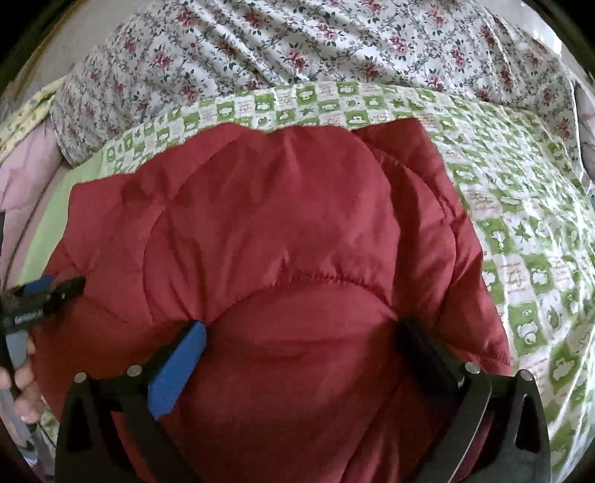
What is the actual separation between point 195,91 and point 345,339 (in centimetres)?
52.3

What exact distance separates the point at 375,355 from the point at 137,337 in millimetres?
127

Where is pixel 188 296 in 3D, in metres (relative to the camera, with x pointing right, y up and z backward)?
(-0.059, -0.022, -0.108)

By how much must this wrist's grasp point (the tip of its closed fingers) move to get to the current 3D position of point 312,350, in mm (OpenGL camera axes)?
(3, -4, 38)

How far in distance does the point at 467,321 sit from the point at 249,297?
0.109 metres

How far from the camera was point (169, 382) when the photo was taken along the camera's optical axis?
67mm

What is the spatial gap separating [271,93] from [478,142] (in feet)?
1.255

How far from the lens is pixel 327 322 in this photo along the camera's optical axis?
0.097m

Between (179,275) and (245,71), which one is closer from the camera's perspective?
(179,275)

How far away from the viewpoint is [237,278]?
4.26 inches

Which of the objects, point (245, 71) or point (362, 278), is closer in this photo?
point (362, 278)

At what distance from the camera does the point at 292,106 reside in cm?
36.0

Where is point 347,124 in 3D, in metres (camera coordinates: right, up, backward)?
(0.072, 0.205, -0.314)

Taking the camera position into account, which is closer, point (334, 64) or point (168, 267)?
point (168, 267)

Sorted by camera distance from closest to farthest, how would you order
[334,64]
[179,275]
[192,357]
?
1. [192,357]
2. [179,275]
3. [334,64]

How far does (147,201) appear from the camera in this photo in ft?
0.460

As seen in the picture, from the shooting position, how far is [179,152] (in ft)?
0.479

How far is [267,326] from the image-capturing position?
9.7 cm

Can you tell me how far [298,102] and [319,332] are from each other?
0.411 metres

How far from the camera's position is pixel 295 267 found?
11.0 centimetres

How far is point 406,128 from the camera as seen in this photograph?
13.8cm

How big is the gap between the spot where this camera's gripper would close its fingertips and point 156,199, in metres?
0.133

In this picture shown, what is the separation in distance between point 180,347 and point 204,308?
0.030 metres

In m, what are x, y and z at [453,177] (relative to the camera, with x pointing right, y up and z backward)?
(0.178, 0.091, -0.215)

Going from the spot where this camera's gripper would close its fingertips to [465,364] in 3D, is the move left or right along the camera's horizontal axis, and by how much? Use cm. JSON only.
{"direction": "right", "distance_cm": 6.0}

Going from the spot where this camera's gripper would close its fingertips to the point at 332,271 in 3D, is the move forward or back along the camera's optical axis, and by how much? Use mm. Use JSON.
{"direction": "back", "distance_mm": 23}

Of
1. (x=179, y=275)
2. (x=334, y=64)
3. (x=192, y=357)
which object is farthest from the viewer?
(x=334, y=64)
